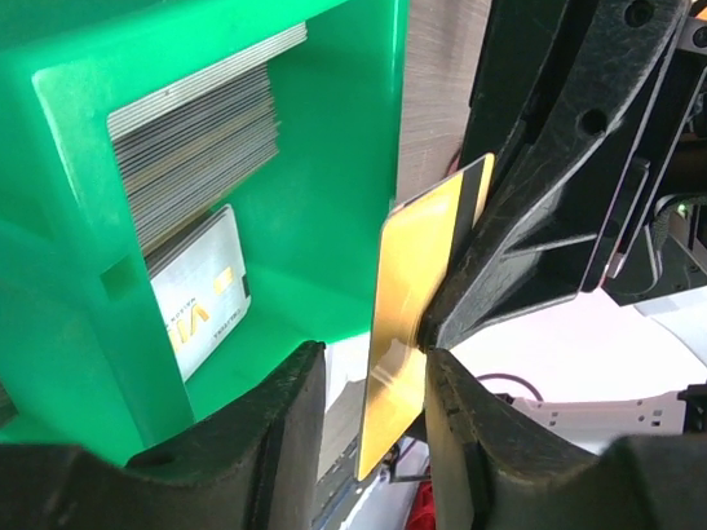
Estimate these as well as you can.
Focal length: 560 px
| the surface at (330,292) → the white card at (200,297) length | 5.1 cm |
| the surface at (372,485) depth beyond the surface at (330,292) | 41.6 cm |
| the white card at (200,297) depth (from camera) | 21.5 cm |
